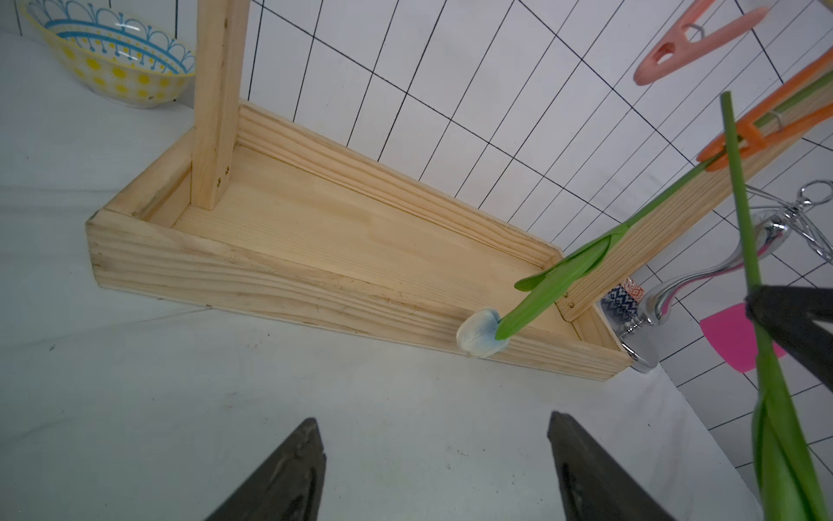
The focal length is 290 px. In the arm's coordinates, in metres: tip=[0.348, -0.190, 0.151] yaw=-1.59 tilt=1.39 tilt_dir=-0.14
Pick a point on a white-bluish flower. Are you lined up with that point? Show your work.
White-bluish flower: at (480, 338)
Where the gripper would land if it went straight down: below the image
Offset right in the image: about 0.094 m
Offset up in the image: about 0.111 m
Image right, in the arm's axes = (cos(yaw), sin(yaw)) = (cos(-1.59), sin(-1.59)) = (-0.019, -1.000)
Image up, in the arm's axes = (-sin(yaw), cos(yaw)) = (1.000, -0.019)
Move = offset right * image right + offset up * image up = 0.094 * (-0.019, -1.000) + 0.111 * (1.000, -0.019) = (0.109, -0.096) m
New position = tip + move = (0.348, -0.190) + (0.109, -0.096) = (0.457, -0.286) m
Distance to move = sqrt(0.109^2 + (-0.096)^2) = 0.145 m
Lined up (within 0.02 m)? 0.145 >= 0.02, so no
